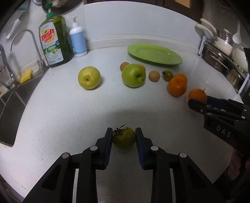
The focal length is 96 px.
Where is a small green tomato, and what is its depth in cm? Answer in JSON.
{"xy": [124, 138], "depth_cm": 10.2}
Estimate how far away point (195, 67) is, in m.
0.318
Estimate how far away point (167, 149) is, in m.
0.123
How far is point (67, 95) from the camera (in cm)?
19.3
